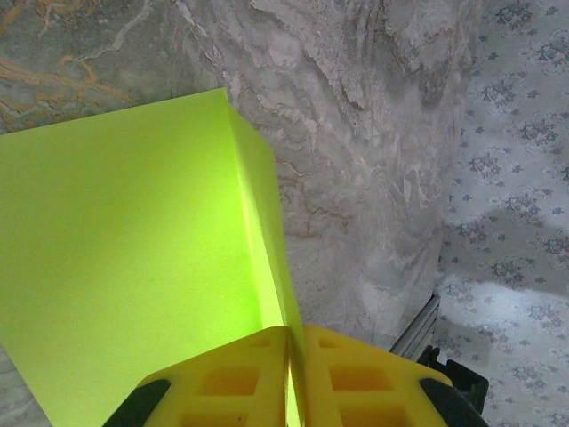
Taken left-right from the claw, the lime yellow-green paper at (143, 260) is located 0.050 meters left.
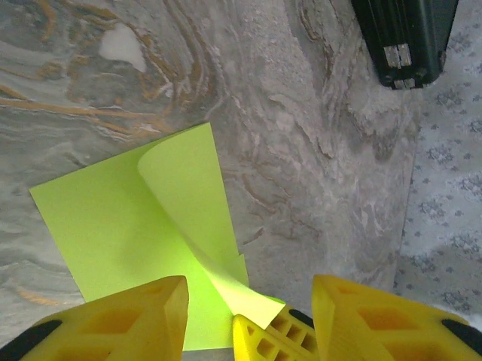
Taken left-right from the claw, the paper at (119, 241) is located 0.063 meters left.
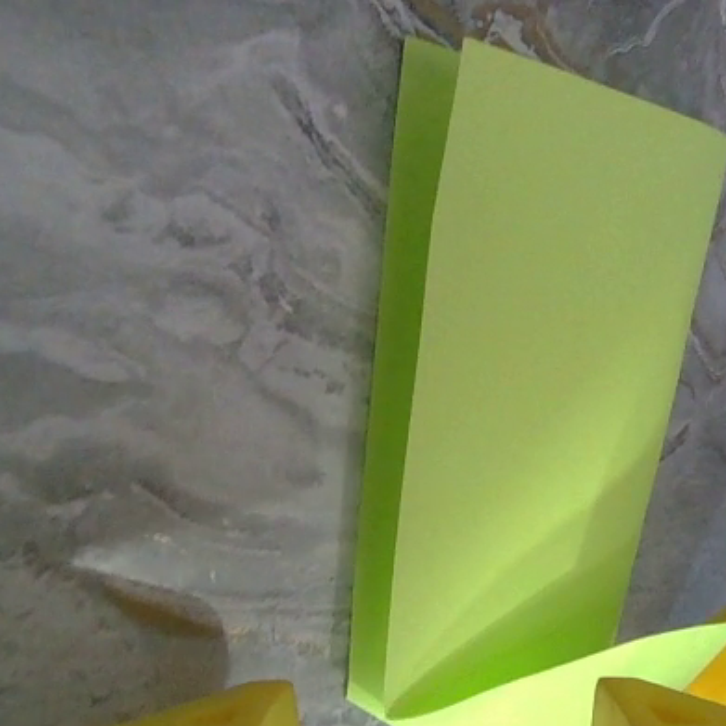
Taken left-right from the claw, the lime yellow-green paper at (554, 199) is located 0.017 meters right.
